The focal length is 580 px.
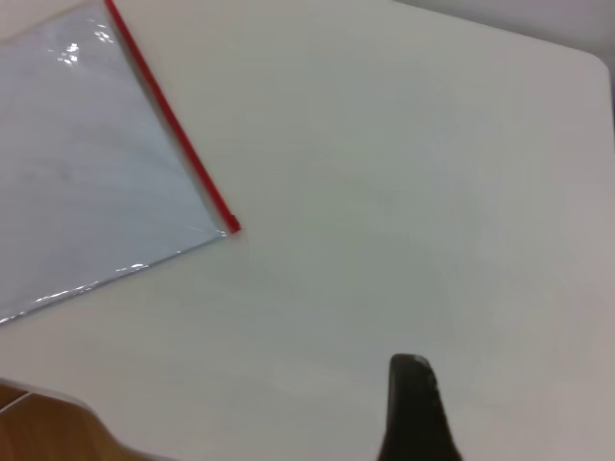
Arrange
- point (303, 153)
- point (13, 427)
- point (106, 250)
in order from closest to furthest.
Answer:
point (106, 250)
point (303, 153)
point (13, 427)

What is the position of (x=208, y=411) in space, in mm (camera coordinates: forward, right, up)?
(451, -72, -135)

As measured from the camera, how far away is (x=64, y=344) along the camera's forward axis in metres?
0.463

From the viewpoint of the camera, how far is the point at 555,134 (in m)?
0.664

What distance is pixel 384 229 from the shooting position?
1.850 feet

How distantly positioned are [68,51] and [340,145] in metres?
0.304

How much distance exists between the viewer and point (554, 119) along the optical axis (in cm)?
67.7

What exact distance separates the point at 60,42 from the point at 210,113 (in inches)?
7.18

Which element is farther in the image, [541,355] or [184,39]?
[184,39]

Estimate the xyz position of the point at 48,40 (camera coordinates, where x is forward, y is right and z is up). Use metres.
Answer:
(0.628, -0.270, 0.208)

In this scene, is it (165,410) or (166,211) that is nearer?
(165,410)

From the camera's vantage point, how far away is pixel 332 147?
60.9 centimetres

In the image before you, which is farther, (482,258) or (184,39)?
(184,39)

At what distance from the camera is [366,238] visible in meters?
0.556

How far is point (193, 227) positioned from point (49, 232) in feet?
0.401

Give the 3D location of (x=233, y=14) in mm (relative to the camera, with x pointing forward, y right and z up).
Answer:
(692, -80, 260)

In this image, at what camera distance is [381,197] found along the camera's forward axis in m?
0.584

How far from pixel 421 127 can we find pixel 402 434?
1.903 ft

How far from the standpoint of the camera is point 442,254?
558 mm

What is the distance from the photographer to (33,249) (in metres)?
0.501

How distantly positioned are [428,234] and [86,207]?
0.319 metres

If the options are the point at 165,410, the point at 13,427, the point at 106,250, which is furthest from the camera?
the point at 13,427

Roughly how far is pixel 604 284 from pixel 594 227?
67 millimetres
